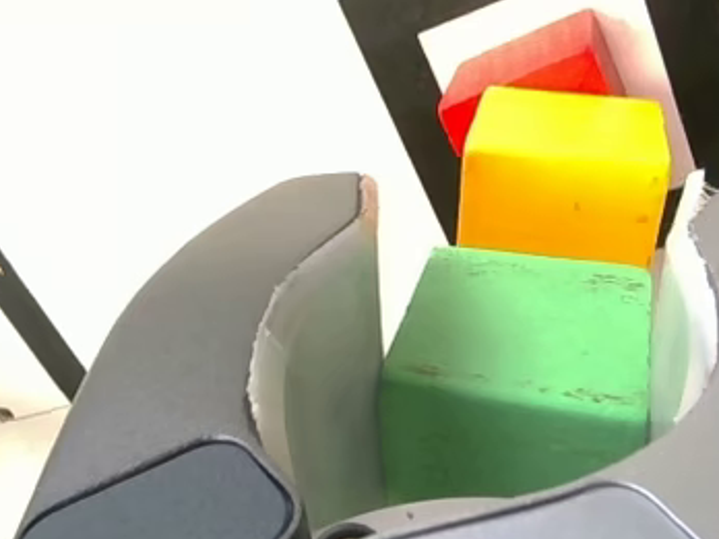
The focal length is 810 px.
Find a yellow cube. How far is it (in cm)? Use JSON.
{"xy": [563, 174], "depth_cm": 16.1}
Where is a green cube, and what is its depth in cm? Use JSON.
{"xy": [513, 391], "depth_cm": 10.8}
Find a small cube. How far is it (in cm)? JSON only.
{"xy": [563, 54], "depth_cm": 19.8}
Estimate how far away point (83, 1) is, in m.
0.254
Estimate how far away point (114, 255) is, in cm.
30.2
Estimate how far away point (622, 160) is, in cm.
15.8
